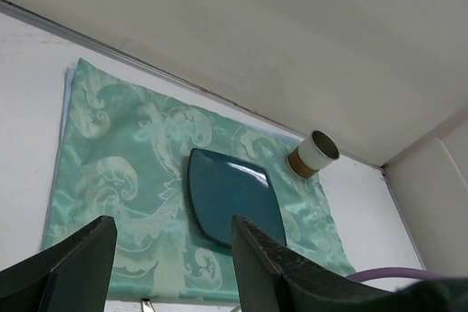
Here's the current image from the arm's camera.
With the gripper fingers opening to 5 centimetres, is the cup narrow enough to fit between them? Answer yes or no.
no
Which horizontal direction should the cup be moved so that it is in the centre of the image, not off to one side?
left
